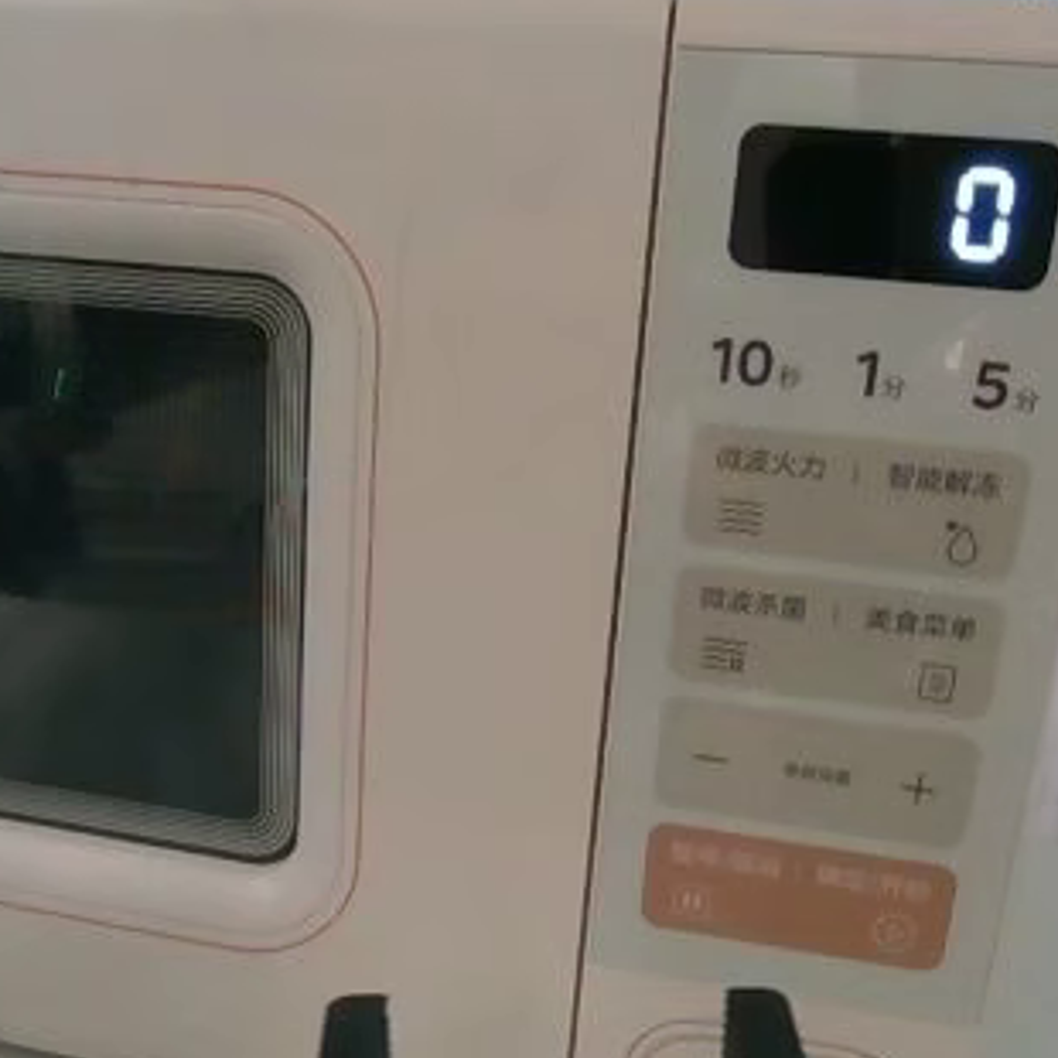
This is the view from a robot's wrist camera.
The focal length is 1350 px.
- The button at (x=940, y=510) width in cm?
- Roughly 2.2 centimeters.
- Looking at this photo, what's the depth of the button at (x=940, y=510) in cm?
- Roughly 23.7 centimeters.
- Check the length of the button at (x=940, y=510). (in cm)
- Roughly 5.8 centimeters.
